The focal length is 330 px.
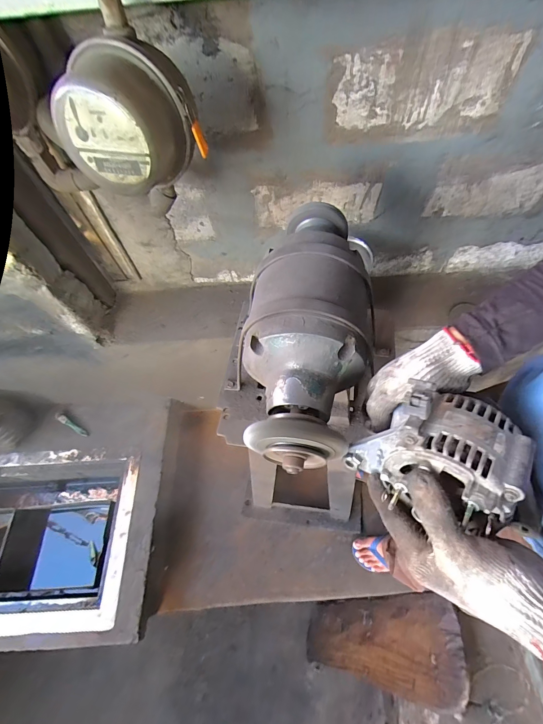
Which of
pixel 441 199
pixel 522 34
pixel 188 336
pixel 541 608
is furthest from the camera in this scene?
pixel 188 336

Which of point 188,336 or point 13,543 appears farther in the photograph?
point 13,543

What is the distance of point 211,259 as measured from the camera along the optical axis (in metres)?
0.944

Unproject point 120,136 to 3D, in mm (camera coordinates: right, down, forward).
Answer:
(-195, -291, 437)

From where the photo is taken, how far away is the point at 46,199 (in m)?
0.763

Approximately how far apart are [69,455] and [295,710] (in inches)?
59.12

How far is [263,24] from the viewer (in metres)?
0.520

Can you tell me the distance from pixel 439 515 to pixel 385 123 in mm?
731

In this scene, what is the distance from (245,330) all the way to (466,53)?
2.089 ft

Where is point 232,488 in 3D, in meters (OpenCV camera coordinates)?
(-0.147, 0.488, 1.246)

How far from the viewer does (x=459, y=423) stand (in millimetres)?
281

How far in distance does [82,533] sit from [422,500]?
56.90 inches

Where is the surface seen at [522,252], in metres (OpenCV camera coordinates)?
(0.747, -0.322, 0.945)

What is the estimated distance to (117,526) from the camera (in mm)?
1077

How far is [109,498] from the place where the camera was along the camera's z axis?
4.270 feet

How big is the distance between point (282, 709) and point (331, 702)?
0.756 ft

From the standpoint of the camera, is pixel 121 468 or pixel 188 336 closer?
pixel 188 336

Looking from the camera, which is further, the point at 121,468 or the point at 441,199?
the point at 121,468

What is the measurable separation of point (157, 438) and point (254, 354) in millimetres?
961

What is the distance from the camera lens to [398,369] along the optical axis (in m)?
0.336

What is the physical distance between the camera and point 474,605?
9.20 inches

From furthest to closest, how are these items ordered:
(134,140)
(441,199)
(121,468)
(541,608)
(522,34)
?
(121,468) → (441,199) → (522,34) → (134,140) → (541,608)

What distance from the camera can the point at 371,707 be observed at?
1.455 m
